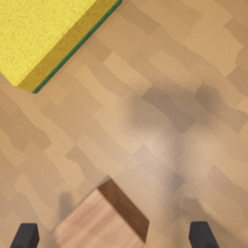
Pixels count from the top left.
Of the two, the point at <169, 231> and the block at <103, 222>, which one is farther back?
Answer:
The point at <169, 231> is further.
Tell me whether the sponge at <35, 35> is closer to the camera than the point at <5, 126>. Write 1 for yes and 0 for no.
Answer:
1
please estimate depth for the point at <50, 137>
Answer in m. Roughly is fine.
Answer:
Close to 0.21 m.
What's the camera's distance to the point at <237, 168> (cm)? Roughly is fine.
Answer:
Close to 18 cm.
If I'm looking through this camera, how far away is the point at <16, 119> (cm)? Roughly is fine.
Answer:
It's roughly 21 cm from the lens.
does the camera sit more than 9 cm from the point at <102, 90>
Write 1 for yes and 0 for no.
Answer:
1
